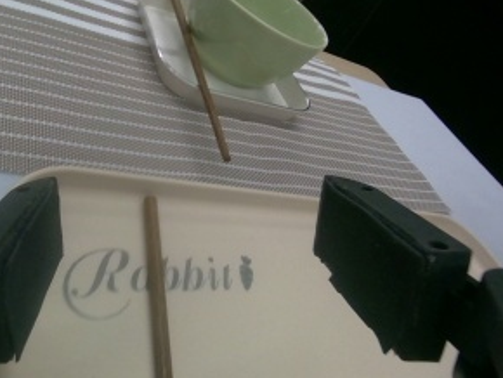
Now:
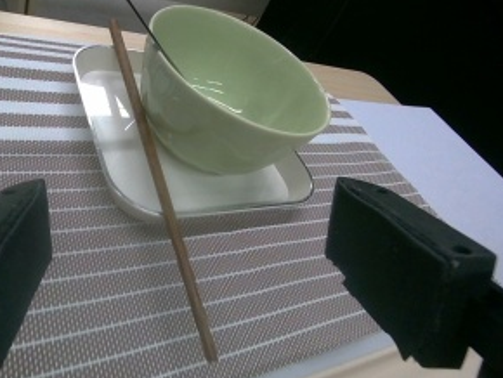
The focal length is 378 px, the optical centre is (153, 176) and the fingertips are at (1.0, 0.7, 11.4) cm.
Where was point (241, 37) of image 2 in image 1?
out of view
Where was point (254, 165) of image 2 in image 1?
[265, 73]
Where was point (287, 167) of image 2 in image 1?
[287, 88]
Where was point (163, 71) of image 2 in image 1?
out of view
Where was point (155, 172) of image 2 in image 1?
[194, 62]
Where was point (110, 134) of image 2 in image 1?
[161, 44]
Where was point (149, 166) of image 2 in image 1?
[190, 60]
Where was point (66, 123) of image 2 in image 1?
[129, 32]
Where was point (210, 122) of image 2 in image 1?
[240, 28]
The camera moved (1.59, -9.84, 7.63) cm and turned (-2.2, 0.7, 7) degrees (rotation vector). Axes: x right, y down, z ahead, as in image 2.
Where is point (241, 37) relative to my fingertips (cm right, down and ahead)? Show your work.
In image 1: out of view, so can't triangulate
Depth ≈ 26.7 cm
Right of the camera = (x - centre x) · depth / focal length = (241 - 153) · 26.7 / 378 = 6.2 cm
Down from the camera = (y - centre y) · depth / focal length = (37 - 176) · 26.7 / 378 = -9.8 cm
Offset = (right, down, depth) - fingertips = (6.2, -9.8, 26.7) - (1.0, 0.7, 11.4) = (5.2, -10.5, 15.3) cm
Is that point where the fingertips would close? no
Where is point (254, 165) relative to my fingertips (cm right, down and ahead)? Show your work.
In image 1: (265, 73)
Lens distortion: small
Corrected for the turn = (265, 73) rotated by (2.2, -0.7, -7) degrees = (247, 45)
Shift in y = 45 - 165 = -120 px
Pixels from centre = 45 - 176 = -131 px
Depth = (focal length · move down - pixels from centre · move ahead) / shift = (378 · (-9.84) - (-131) · 7.63) / (-120) = (-3719.52 - (-999.53)) / (-120) = -2719.99 / (-120) = 22.7 cm
Right of the camera = (x - centre x) · depth / focal length = (254 - 153) · 22.7 / 378 = 6.1 cm
Down from the camera = (y - centre y) · depth / focal length = (165 - 176) · 22.7 / 378 = -0.7 cm
Offset = (right, down, depth) - fingertips = (6.1, -0.7, 22.7) - (1.0, 0.7, 11.4) = (5.1, -1.4, 11.3) cm
Is that point where the fingertips would close? no
